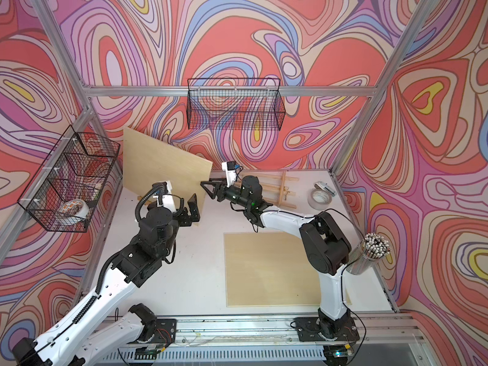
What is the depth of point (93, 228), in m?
1.009
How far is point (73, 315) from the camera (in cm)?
42.1
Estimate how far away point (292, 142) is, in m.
1.141
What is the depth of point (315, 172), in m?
1.255
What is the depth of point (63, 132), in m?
0.766
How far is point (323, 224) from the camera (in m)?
0.583
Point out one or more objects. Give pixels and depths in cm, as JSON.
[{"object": "small silver metal object", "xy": [321, 185], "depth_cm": 112.8}, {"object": "patterned tape roll in basket", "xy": [79, 208], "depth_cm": 72.7}]
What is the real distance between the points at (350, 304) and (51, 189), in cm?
108.0
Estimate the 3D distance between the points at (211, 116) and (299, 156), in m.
0.528
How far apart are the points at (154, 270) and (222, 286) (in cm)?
41.0
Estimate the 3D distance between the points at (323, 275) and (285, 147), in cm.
74.4
